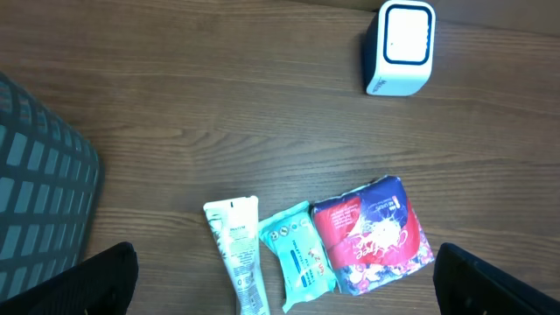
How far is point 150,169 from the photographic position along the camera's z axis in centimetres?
41.4

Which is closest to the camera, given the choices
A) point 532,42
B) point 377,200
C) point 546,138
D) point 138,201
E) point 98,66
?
point 377,200

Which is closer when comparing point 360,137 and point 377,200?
point 377,200

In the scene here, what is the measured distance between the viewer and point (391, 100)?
47.8 centimetres

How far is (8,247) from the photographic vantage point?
22.6 centimetres

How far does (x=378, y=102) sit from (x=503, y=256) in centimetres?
31.0

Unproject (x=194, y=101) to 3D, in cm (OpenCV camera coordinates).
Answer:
(-13.6, -8.8, 44.3)

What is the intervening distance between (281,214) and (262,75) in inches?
8.85

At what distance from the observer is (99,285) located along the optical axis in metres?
0.076

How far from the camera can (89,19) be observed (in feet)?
1.492

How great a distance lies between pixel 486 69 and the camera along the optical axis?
1.675 ft

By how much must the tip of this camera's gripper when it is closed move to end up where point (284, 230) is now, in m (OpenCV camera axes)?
(0.005, 0.065, 0.294)

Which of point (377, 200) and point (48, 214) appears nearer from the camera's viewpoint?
point (48, 214)

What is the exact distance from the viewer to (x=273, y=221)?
1.333 feet

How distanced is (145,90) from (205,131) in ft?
0.375

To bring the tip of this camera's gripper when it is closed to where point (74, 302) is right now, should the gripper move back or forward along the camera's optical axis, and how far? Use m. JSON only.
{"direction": "back", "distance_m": 0.028}

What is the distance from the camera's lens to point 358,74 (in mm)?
482

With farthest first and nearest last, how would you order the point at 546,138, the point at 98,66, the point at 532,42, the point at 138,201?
the point at 532,42, the point at 546,138, the point at 98,66, the point at 138,201

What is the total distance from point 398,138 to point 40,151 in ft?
1.507

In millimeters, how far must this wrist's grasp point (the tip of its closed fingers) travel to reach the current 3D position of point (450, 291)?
52

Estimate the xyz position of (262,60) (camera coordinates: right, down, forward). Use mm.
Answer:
(-33, -161, 469)

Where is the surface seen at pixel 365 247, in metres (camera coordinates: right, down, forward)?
(0.106, 0.113, 0.360)

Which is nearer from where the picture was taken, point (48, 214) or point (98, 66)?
point (48, 214)

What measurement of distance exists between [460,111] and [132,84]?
544mm

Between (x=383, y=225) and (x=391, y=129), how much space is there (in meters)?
0.174

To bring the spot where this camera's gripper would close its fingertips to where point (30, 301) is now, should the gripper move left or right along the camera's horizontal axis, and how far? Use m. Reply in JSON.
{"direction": "left", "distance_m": 0.051}

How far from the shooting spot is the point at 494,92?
1.646ft
